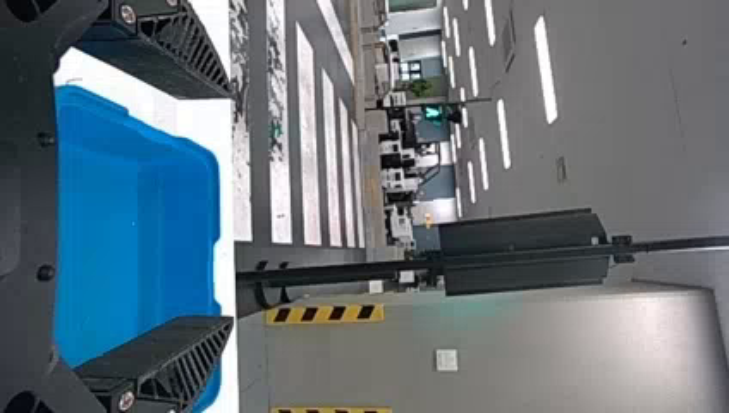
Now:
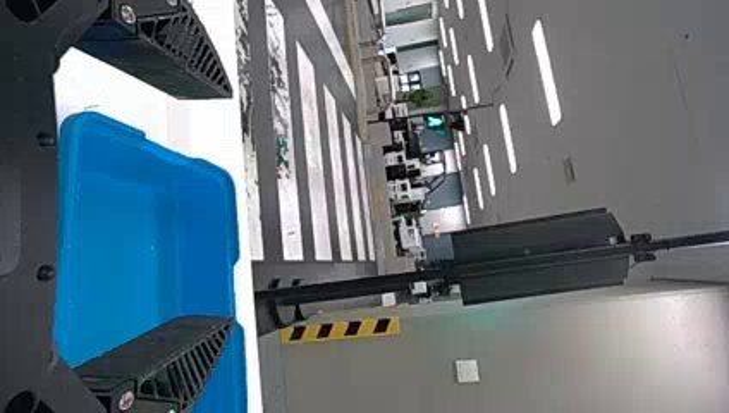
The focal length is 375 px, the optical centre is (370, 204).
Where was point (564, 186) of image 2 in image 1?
[556, 185]
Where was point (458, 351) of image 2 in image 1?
[439, 341]
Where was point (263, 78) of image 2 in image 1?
[261, 58]
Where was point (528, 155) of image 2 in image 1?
[522, 152]
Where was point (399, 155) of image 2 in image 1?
[395, 144]
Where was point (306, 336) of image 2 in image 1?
[291, 318]
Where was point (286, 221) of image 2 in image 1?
[276, 203]
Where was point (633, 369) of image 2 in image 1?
[607, 366]
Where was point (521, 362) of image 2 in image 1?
[500, 354]
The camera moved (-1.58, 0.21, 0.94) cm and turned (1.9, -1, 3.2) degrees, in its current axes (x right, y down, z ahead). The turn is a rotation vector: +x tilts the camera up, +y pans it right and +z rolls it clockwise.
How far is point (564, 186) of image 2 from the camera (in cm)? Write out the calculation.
In image 1: (556, 185)
Lens distortion: small
Without the rotation = (556, 185) rotated by (-1.9, 1, -3.2) degrees = (563, 187)
Parallax in x = 563 − 564 = -1 px, too small to triangulate
Estimated depth ≈ 440.9 cm
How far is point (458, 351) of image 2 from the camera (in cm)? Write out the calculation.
In image 1: (439, 341)
Lens distortion: small
Without the rotation = (439, 341) rotated by (-1.9, 1, -3.2) degrees = (455, 351)
Parallax in x = 455 − 458 = -3 px, too small to triangulate
Estimated depth ≈ 226.0 cm
